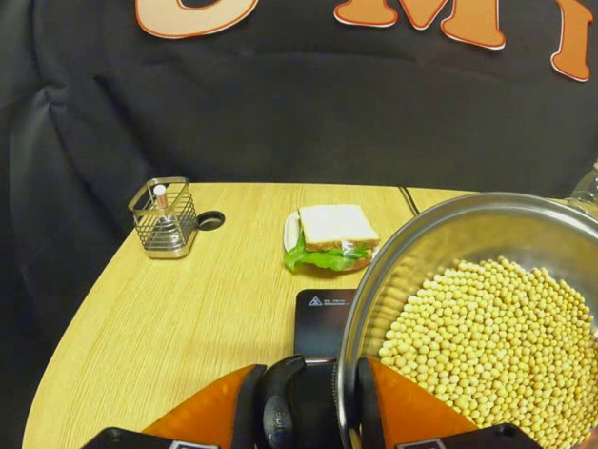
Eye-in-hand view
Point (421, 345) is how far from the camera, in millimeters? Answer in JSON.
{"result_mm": 174}
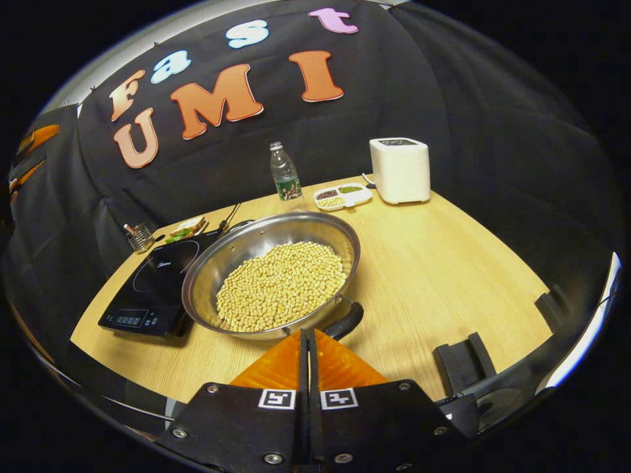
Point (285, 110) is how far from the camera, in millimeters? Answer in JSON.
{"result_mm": 686}
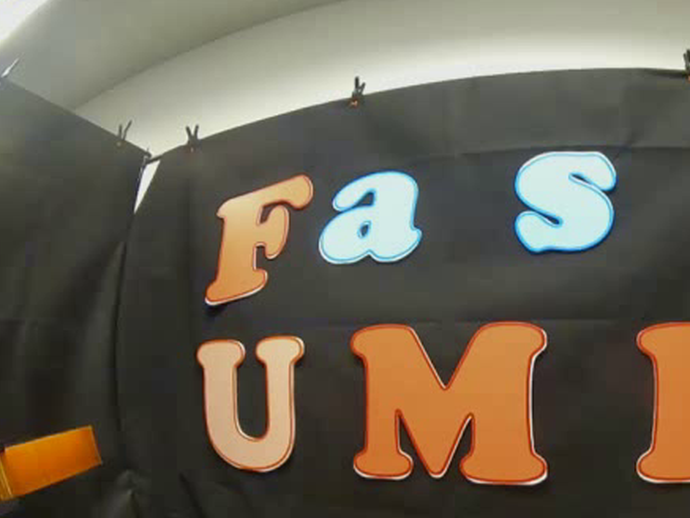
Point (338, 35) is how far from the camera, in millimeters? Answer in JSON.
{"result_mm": 1784}
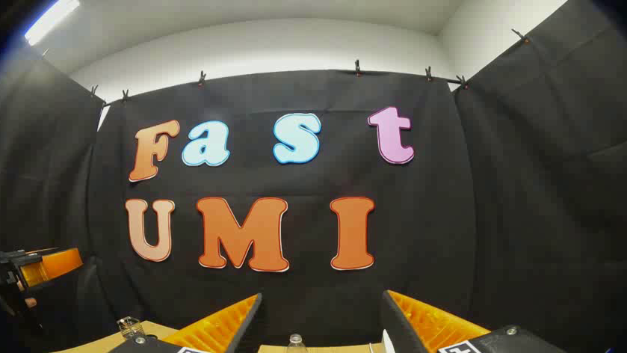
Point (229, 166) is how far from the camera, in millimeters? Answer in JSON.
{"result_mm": 916}
